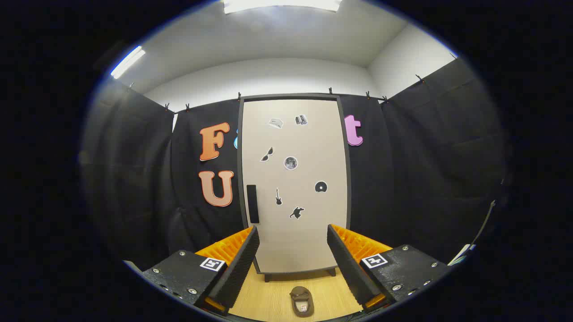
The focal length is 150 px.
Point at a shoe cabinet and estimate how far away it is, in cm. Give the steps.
Location: (296, 232)
Edge pixels: (243, 186), (350, 181)
Size in pixels = √((350 − 243)² + (186 − 181)²) = 107 px
Physical size ≈ 34.0 cm
Distance from the camera = focal length × physical size ÷ size in pixels = 150 × 34.0 ÷ 107 = 47.7 cm
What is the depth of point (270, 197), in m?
0.44
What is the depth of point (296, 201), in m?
0.44
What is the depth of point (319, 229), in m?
0.44
